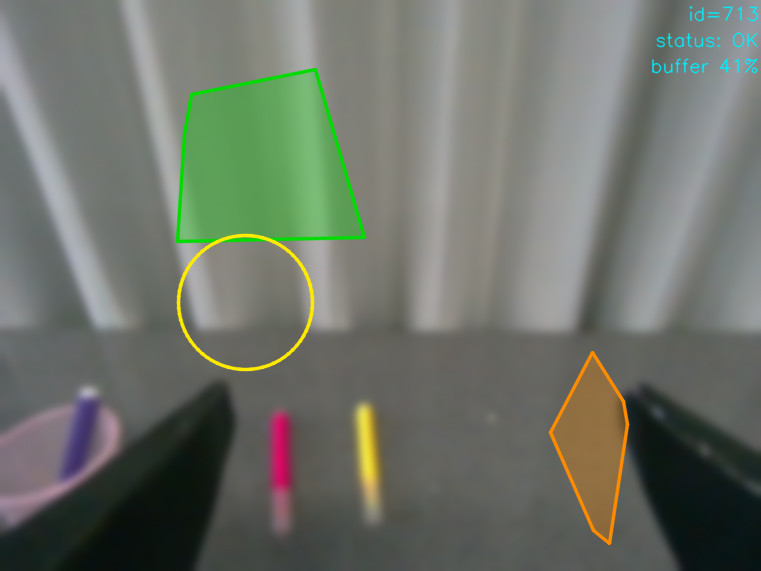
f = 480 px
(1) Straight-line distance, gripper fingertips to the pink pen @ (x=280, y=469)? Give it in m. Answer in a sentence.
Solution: Distance is 0.374 m.
